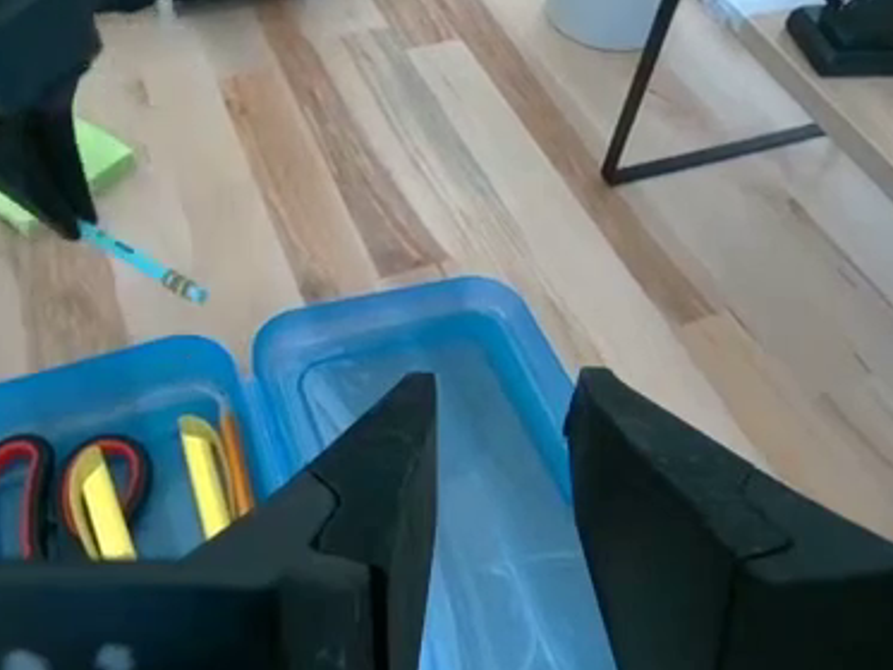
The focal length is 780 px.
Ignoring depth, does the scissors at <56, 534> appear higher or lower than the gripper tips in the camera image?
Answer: lower
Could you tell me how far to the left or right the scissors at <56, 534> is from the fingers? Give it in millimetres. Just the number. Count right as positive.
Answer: -161
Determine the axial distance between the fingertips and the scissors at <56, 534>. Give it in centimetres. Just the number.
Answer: 16.0
